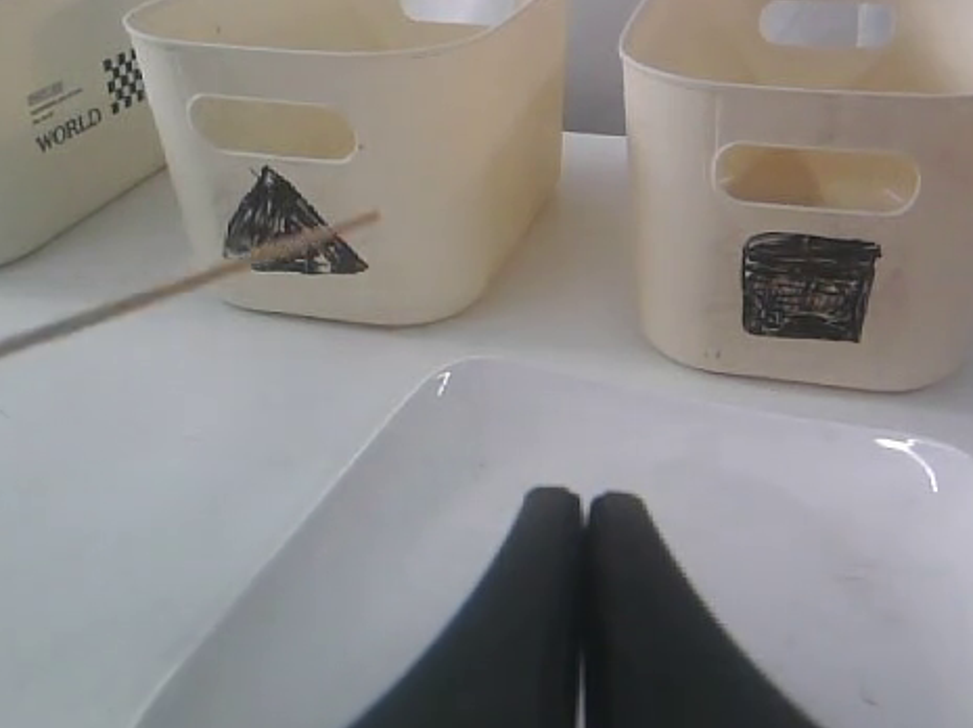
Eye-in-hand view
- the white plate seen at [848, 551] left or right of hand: right
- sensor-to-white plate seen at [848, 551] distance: 36.6 centimeters
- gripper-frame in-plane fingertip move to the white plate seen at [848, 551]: 9.6 centimeters to the right and 14.3 centimeters down
